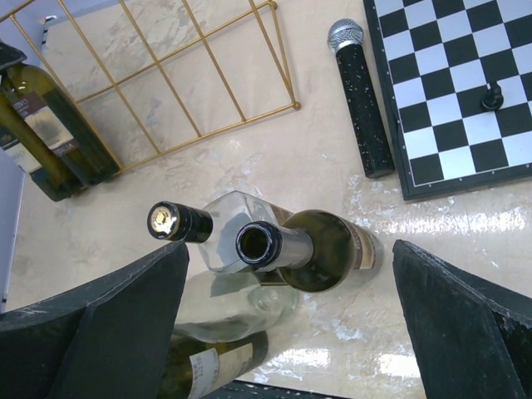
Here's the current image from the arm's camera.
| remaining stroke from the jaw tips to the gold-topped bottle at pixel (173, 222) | 3.4 inches |
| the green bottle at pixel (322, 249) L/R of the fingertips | right |
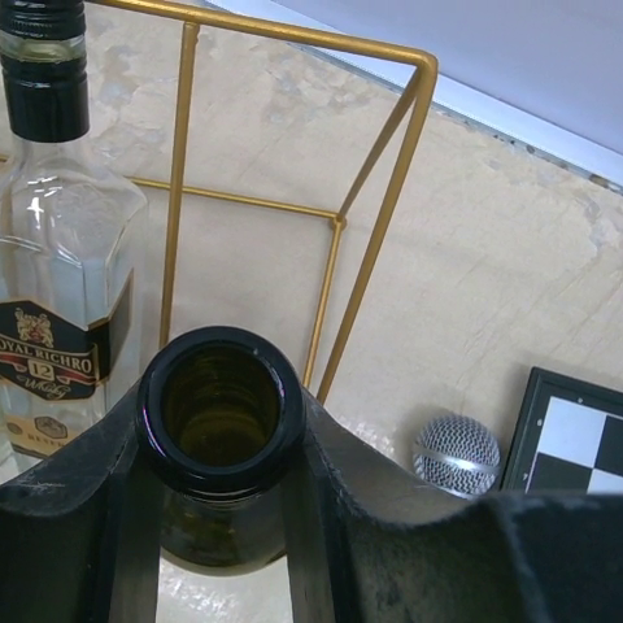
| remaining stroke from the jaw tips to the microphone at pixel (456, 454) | 3.4 inches |
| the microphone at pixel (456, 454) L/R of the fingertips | right |
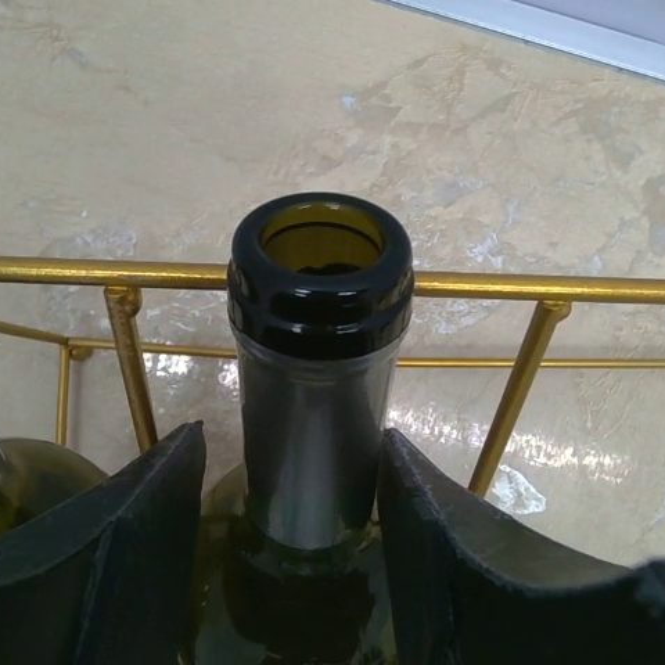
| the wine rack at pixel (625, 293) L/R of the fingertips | right |
